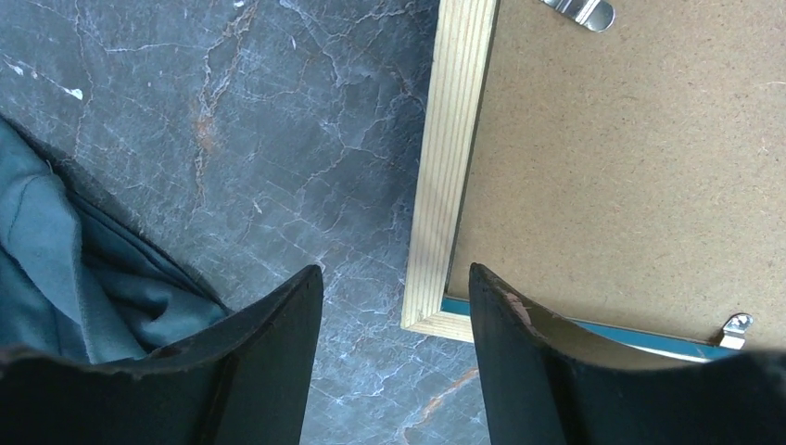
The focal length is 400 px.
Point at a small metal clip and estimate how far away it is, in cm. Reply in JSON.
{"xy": [732, 340], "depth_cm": 15.5}
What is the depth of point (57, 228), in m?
0.17
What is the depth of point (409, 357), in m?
0.21
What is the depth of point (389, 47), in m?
0.13
